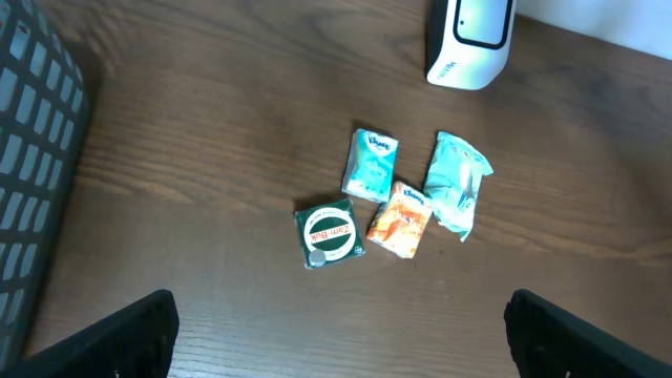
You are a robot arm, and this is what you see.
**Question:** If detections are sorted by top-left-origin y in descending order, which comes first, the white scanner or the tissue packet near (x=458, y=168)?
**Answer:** the tissue packet

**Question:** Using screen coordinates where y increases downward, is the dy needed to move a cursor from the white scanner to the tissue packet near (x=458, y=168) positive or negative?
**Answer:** positive

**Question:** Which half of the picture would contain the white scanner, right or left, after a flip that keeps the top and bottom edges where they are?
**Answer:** left

